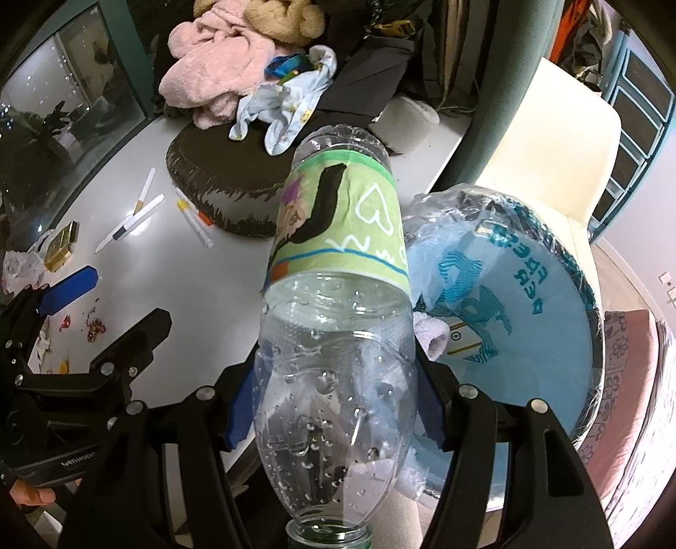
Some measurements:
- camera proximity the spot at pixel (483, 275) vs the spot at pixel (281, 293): The spot at pixel (281, 293)
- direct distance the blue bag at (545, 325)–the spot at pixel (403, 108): 32.6 centimeters
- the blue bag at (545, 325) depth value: 21.8 centimeters
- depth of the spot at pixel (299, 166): 11.9 centimeters
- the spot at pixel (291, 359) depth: 8.2 centimeters
